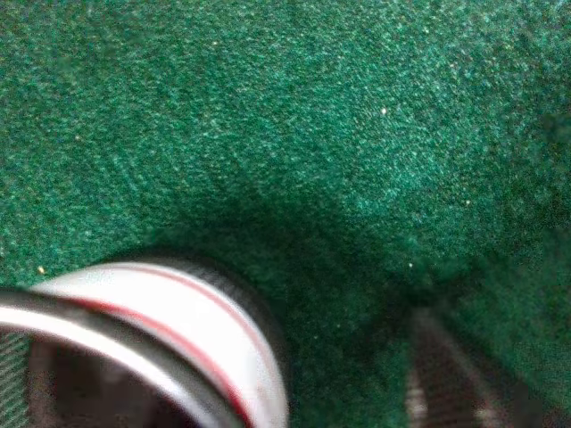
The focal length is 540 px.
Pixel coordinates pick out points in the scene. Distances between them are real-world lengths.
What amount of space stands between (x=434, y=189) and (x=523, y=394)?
0.295 ft

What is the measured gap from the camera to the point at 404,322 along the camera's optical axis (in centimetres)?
16.8

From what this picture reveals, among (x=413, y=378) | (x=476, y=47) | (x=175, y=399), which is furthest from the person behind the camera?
(x=476, y=47)

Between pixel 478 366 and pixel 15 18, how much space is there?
16.3 cm

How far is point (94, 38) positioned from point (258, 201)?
0.07 meters

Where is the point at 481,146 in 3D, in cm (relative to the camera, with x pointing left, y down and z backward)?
(-5.8, -2.2, -16.6)

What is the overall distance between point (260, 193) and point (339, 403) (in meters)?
0.07

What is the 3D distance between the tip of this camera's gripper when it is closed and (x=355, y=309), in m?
0.05

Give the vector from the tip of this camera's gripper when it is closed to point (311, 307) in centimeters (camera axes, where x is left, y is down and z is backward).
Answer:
(-0.3, -0.2, -4.5)

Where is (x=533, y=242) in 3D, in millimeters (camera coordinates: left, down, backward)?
(-74, 8, -166)

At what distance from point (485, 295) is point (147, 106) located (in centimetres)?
11.9

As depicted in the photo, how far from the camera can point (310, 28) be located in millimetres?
166

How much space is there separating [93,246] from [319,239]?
0.231 ft

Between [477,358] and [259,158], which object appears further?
[259,158]

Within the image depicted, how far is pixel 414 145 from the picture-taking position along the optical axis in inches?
6.54

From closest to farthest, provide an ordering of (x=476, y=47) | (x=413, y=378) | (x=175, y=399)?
(x=175, y=399), (x=413, y=378), (x=476, y=47)

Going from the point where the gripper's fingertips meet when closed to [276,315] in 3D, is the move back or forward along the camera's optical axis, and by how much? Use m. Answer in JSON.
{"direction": "forward", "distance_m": 0.045}

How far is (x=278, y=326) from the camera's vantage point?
167mm

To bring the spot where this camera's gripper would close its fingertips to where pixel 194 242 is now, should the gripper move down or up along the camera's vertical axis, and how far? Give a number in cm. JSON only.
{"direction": "up", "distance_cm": 2.2}

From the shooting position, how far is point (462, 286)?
0.17 m

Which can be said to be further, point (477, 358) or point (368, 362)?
point (368, 362)

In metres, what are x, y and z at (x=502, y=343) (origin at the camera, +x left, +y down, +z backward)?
(-0.065, 0.039, -0.168)

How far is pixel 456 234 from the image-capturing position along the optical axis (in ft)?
0.55

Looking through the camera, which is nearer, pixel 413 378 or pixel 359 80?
pixel 413 378

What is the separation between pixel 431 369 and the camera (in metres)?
0.10

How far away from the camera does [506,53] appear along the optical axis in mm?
165

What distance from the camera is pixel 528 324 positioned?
16.7 centimetres
